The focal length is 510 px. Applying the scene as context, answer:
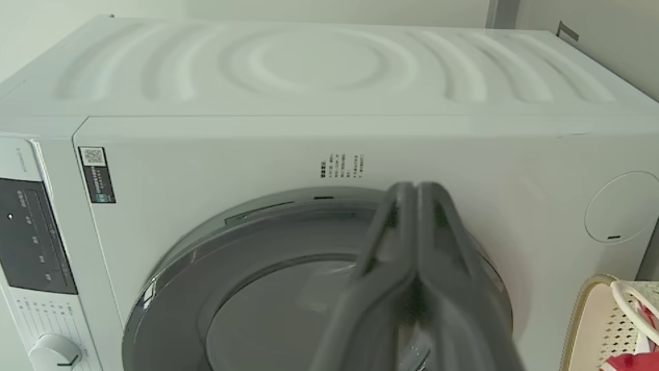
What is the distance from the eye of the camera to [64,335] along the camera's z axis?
0.522 m

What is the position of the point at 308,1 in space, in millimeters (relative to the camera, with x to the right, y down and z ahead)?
(-36, -306, 844)

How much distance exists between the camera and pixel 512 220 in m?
0.455

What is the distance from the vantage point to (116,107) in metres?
0.454

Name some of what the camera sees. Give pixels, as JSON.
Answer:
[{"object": "door", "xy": [317, 330]}]

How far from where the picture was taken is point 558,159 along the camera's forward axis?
423 mm

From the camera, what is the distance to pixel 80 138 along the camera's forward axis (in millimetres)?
417

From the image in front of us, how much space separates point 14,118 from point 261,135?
7.85 inches

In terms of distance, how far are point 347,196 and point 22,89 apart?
12.25 inches

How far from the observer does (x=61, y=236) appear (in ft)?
1.517

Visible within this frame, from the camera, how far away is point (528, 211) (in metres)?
0.449

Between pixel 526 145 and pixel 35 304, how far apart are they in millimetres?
459

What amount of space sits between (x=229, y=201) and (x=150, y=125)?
8.7cm

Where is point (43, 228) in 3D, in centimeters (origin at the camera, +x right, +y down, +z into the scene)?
(-23.8, 3.5, 45.9)

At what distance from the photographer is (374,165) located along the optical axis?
420mm
